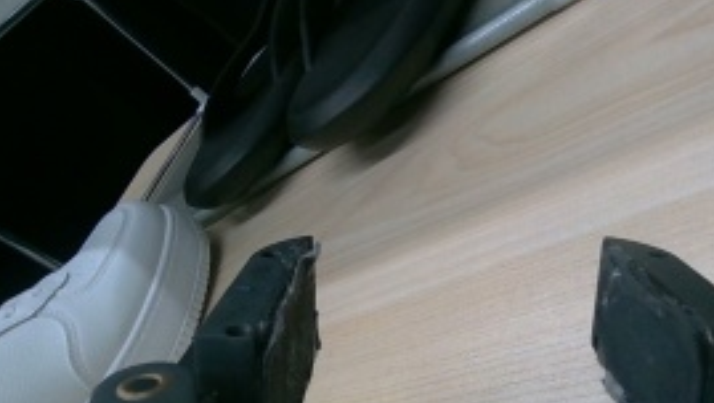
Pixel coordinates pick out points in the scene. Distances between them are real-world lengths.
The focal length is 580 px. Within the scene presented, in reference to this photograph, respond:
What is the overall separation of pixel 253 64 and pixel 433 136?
0.750 feet

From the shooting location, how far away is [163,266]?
313 mm

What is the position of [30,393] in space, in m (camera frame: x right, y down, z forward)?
(-0.140, 0.083, 0.254)

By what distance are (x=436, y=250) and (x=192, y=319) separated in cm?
16.3

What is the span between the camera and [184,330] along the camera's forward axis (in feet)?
0.981

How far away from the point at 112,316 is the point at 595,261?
23.3cm

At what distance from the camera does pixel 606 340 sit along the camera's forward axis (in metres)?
0.091

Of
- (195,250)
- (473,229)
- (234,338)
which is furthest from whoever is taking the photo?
(195,250)

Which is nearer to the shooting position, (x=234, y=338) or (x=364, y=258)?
(x=234, y=338)

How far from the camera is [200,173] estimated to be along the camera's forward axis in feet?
1.124

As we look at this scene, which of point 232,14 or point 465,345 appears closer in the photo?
point 465,345

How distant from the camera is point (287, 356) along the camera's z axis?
81 millimetres

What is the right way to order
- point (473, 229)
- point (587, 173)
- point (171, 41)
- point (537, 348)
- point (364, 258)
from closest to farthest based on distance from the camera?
1. point (537, 348)
2. point (587, 173)
3. point (473, 229)
4. point (364, 258)
5. point (171, 41)

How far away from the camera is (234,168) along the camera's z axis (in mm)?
323

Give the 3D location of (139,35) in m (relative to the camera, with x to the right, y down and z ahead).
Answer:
(-0.231, -0.177, 0.651)

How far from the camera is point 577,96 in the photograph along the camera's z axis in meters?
0.190

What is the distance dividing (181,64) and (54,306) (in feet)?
1.457

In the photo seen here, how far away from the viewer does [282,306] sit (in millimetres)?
81

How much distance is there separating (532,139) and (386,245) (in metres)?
0.067

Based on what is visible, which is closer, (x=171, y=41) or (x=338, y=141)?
(x=338, y=141)

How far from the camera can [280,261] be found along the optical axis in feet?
0.309

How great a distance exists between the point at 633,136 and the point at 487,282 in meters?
0.059

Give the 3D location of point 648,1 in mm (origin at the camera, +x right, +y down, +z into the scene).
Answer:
(100, -68, 193)
